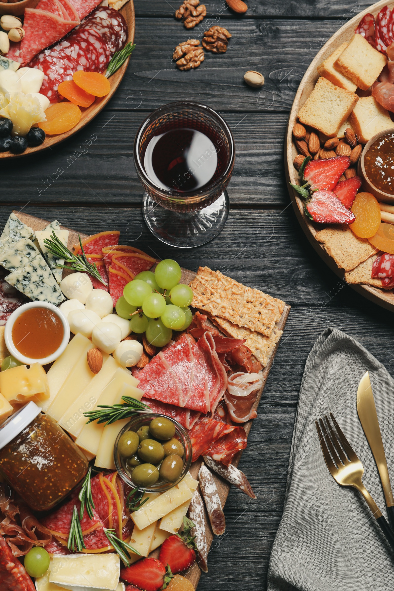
Q1. Set the gripper width for the yellow cheese slice at pixel (109, 399): how wide is it (meters)? Digits only.
A1. 0.039

Q2. What's the grasp width for the cracker at pixel (235, 302) (meters)? Digits only.
A2. 0.036

Q3. Sanity check: how long is the sliced salami roll at pixel (212, 501) really (meters)? Digits only.
A3. 0.068

Q4. Which object is physically larger, the rosemary sprig at pixel (117, 411) or the yellow cheese slice at pixel (109, 399)?
A4. yellow cheese slice

Q5. In this picture, how far from the camera is the glass bowl of olives at pixel (152, 452) (meters)? Digits only.
A5. 0.463

Q6. I'm curious how wide the glass bowl of olives at pixel (152, 452) is. In meters, please. Digits only.
A6. 0.068

